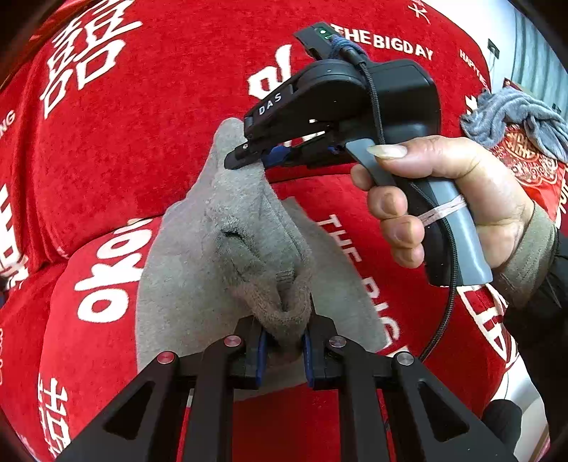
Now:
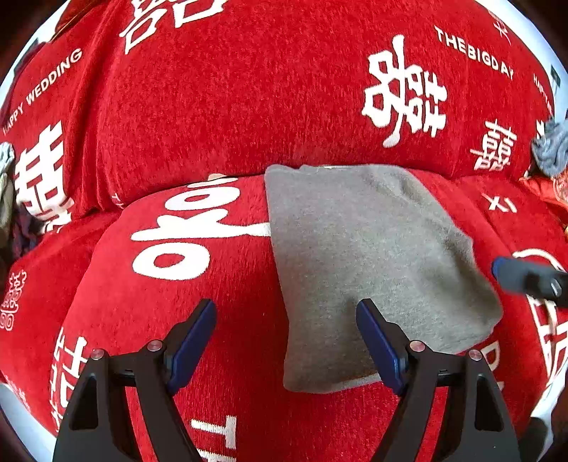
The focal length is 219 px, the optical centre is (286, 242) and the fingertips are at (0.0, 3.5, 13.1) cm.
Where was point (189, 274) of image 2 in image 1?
[115, 316]
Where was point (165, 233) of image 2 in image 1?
[97, 281]
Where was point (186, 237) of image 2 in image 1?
[112, 283]
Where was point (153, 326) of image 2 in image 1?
[96, 363]
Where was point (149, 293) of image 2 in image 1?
[91, 335]
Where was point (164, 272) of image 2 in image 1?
[99, 316]
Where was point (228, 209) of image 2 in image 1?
[141, 252]
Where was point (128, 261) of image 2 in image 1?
[74, 309]
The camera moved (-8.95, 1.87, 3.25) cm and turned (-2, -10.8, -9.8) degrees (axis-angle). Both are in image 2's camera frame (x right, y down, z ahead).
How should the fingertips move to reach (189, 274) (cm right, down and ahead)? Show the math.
In image 1: (115, 316)
Lens distortion: too large to triangulate
Estimated depth ≈ 22.6 cm
Right of the camera ≈ -10.8 cm
Down from the camera ≈ 3.6 cm
From the fingertips = (right, down, depth) - fingertips = (-10.8, 3.6, 22.6) - (0.0, 3.5, 13.1) = (-10.8, 0.1, 9.5) cm
Would the fingertips close on that exact spot? no
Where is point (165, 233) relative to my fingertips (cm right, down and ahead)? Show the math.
In image 1: (97, 281)
Lens distortion: too large to triangulate
Estimated depth ≈ 28.1 cm
Right of the camera ≈ -17.4 cm
Down from the camera ≈ -1.3 cm
From the fingertips = (right, down, depth) - fingertips = (-17.4, -1.3, 28.1) - (0.0, 3.5, 13.1) = (-17.4, -4.8, 15.0) cm
Would the fingertips close on that exact spot? no
